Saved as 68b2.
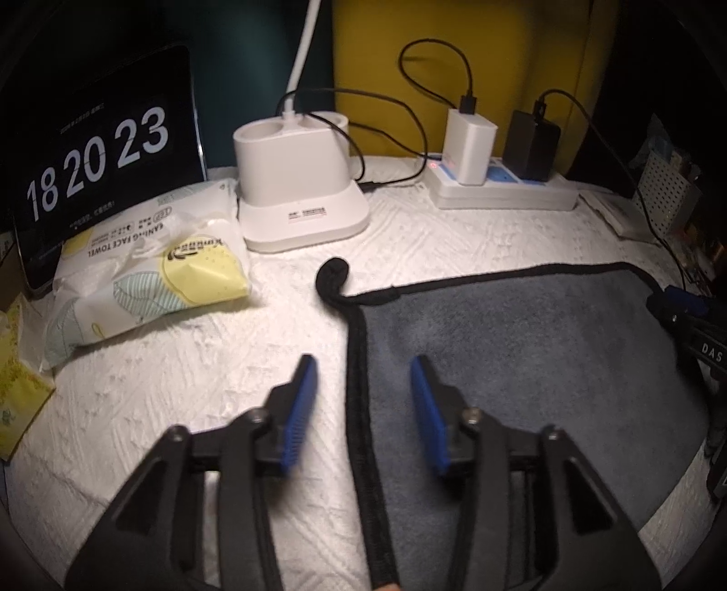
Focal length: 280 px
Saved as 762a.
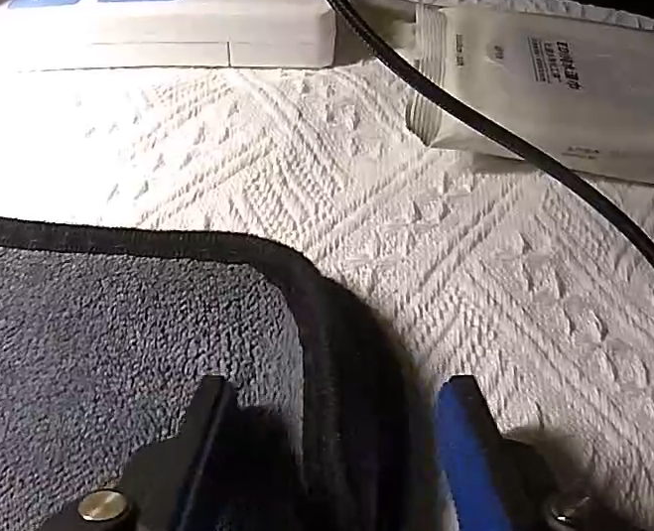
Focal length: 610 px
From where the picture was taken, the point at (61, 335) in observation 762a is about 0.14 meters away.
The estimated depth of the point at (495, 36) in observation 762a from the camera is 0.22 meters.
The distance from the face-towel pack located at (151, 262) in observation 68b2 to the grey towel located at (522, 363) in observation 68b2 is 0.21 meters.
